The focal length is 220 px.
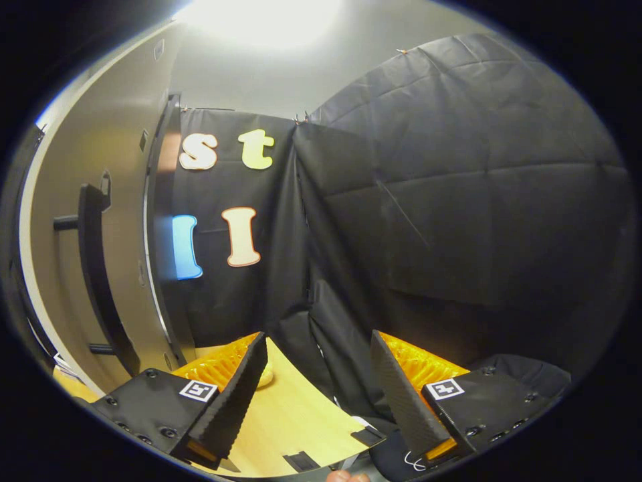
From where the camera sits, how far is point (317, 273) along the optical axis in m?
1.074

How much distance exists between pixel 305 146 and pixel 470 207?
3.057 feet

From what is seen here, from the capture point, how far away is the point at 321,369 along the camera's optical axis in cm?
99.5

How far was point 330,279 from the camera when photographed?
992 mm

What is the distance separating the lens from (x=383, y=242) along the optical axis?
2.217 feet

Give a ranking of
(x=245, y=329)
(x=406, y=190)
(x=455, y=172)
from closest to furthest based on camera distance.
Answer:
(x=455, y=172)
(x=406, y=190)
(x=245, y=329)

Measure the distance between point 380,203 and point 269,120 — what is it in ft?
3.115

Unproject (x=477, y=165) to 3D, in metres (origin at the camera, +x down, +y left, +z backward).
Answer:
(-0.210, -0.380, -0.387)

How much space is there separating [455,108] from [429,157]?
0.658 ft

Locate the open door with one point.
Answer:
[81,220]

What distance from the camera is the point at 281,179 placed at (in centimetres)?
112.7

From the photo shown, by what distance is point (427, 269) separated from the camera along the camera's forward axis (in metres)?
0.544

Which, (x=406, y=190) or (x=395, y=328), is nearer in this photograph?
(x=406, y=190)

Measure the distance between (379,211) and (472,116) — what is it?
1.508ft

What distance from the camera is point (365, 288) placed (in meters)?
0.783

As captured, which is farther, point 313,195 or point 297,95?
point 297,95

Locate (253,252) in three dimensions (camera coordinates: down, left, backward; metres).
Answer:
(0.061, 0.336, -1.014)

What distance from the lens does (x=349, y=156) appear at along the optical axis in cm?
77.3
